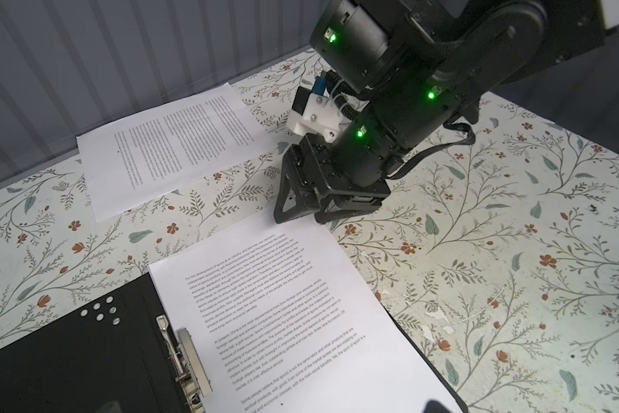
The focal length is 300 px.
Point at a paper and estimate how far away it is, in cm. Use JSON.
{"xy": [324, 385], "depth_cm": 30.1}
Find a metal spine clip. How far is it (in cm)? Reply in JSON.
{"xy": [191, 377], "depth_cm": 30.5}
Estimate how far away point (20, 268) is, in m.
0.39
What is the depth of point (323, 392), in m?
0.30
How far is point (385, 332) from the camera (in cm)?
32.6
